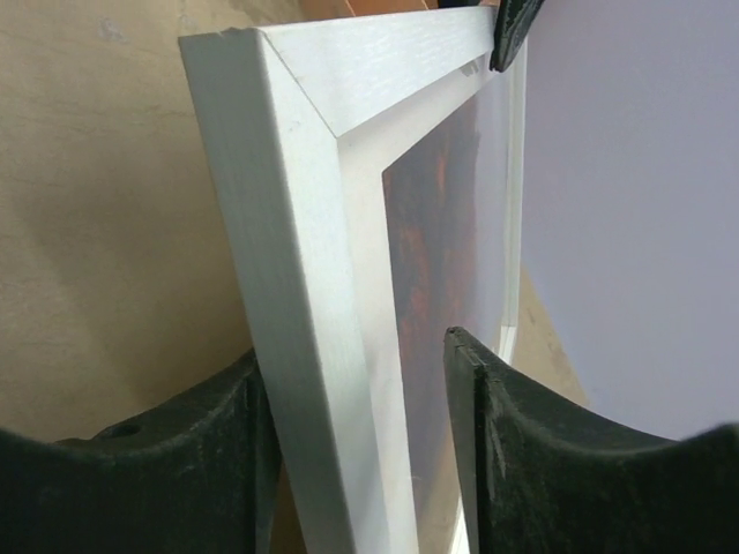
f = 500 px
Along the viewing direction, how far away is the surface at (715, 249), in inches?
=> 25.6 in.
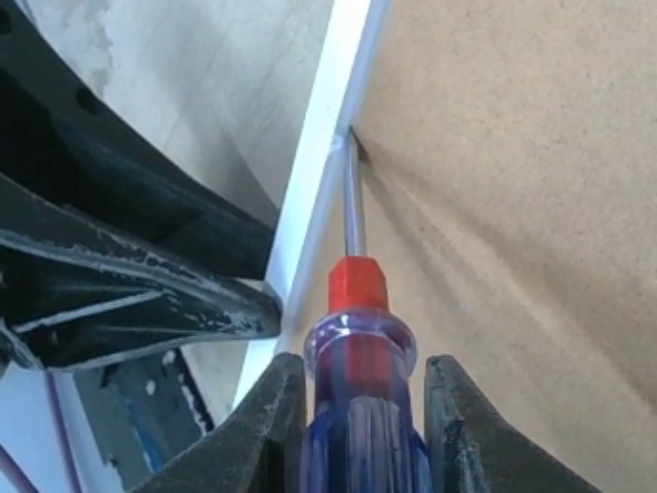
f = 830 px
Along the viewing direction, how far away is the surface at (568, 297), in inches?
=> 6.5 in.
